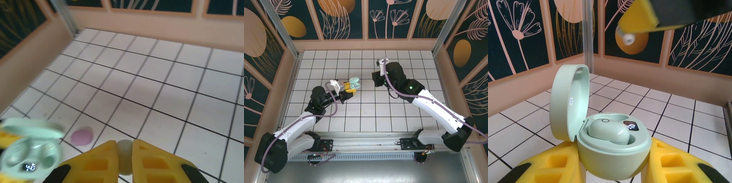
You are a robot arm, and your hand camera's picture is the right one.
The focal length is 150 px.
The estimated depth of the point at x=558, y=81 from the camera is 64 mm.
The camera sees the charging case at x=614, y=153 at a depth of 64 mm.
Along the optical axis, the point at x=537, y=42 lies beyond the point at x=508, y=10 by 120 mm.
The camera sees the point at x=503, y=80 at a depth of 530 mm.
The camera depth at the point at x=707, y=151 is 402 mm.
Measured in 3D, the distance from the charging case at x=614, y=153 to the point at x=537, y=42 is 661 mm.
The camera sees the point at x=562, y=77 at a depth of 66 mm.
